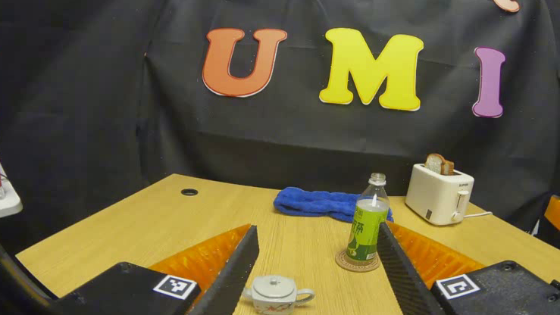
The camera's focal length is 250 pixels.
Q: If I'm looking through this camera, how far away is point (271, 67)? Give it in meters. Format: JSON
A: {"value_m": 0.762}
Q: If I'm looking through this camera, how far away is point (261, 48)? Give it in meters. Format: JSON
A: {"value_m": 0.765}
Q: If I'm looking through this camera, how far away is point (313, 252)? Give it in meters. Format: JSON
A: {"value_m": 0.454}
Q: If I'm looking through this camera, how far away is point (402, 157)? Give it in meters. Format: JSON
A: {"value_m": 0.696}
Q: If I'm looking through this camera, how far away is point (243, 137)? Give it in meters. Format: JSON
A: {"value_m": 0.794}
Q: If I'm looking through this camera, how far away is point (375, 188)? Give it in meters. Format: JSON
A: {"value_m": 0.367}
